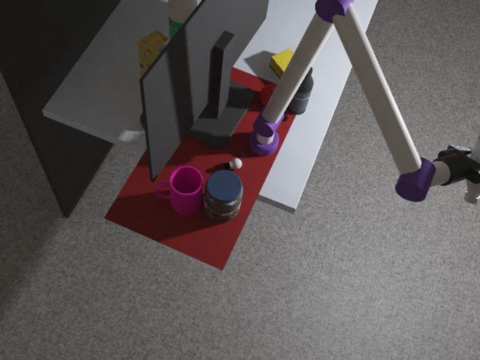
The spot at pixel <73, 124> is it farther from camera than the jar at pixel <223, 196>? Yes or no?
yes
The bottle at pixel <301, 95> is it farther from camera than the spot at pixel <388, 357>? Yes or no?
no
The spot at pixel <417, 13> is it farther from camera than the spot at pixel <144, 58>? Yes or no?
yes
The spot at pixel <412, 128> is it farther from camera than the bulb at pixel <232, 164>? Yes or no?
yes
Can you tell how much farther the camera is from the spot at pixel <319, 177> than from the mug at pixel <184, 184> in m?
Roughly 0.89m farther from the camera.
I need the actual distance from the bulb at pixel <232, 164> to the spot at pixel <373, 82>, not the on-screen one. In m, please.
Looks like 0.52m.
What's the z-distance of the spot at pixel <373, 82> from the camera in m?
That's 1.02m.
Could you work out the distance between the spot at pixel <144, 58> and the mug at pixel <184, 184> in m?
Roughly 0.34m.
